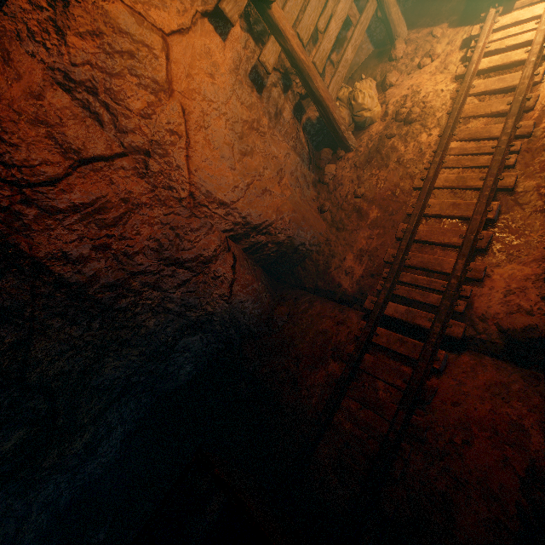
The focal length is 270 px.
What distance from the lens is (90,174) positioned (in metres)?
2.86

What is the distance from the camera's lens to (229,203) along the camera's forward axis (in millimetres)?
3939

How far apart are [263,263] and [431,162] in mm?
3055

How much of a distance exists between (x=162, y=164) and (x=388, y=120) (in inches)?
162

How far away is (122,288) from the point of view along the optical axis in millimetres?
3492

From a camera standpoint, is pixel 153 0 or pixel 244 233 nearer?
pixel 153 0

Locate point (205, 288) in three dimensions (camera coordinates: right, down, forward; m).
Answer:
(-1.01, 0.24, 4.13)

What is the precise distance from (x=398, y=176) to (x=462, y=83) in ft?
5.19

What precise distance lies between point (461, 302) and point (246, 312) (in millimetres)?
2915

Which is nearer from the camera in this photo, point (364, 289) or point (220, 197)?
point (220, 197)

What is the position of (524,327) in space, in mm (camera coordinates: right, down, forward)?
(2528, 550, 2729)

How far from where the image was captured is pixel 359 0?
5344mm

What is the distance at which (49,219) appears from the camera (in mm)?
2756

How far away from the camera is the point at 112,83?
2801 millimetres

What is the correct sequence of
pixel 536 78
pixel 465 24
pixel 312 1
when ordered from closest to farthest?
pixel 536 78, pixel 312 1, pixel 465 24

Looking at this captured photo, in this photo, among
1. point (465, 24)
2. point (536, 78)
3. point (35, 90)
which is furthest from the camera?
point (465, 24)

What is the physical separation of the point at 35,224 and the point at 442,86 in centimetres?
602

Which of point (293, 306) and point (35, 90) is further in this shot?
point (293, 306)

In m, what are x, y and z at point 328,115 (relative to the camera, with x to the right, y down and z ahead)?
(0.95, -2.69, 4.66)

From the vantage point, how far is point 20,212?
102 inches

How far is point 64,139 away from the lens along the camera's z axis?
8.75ft

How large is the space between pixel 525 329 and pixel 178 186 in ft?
13.6

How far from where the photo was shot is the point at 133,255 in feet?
11.3
